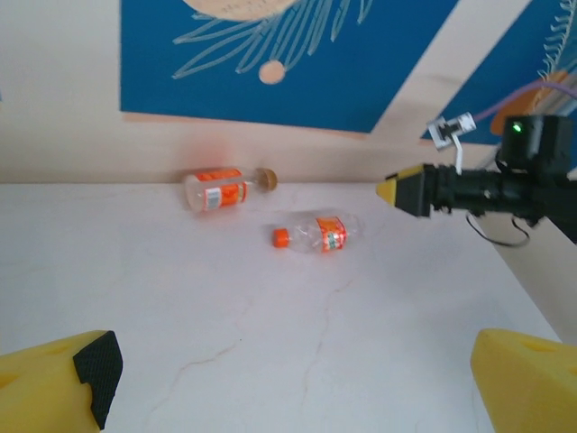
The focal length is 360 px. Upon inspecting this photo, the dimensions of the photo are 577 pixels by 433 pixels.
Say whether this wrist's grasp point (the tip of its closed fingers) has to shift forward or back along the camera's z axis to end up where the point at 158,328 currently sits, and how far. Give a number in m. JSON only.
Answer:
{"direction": "forward", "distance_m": 0.342}

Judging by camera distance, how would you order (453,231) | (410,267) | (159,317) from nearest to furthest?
(159,317)
(410,267)
(453,231)

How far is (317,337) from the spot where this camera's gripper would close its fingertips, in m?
0.435

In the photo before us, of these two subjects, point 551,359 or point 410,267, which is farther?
point 410,267

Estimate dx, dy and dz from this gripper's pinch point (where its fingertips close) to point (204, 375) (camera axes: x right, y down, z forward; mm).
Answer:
(-103, 156, 328)

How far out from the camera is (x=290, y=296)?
1.737 feet

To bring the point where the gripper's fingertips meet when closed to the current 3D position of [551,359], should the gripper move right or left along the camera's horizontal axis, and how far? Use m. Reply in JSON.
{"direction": "right", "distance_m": 0.052}

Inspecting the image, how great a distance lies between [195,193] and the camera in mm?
526

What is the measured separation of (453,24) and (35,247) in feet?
2.115

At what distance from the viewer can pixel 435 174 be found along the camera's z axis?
1.432 feet

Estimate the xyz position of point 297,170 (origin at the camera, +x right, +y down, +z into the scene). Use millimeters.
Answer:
(17, -85, 671)

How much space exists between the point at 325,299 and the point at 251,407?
0.192 metres

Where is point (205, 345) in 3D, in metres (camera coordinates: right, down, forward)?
(-0.105, 0.163, 0.443)

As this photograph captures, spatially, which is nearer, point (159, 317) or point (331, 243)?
point (159, 317)

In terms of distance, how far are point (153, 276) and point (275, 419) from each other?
0.237 metres

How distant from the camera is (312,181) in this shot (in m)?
0.711

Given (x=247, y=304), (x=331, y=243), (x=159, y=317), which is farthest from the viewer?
(x=331, y=243)

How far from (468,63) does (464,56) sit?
21 mm

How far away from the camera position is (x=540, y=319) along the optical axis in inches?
27.38

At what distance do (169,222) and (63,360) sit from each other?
0.478 meters

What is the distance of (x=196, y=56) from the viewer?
432mm

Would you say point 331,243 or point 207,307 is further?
point 331,243

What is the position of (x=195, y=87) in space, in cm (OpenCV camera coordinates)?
(-12.4, -17.0, 46.5)

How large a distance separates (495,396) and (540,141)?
1.404 feet

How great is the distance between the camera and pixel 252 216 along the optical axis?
1.961 ft

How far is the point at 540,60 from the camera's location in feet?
2.051

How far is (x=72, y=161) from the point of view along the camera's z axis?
500 mm
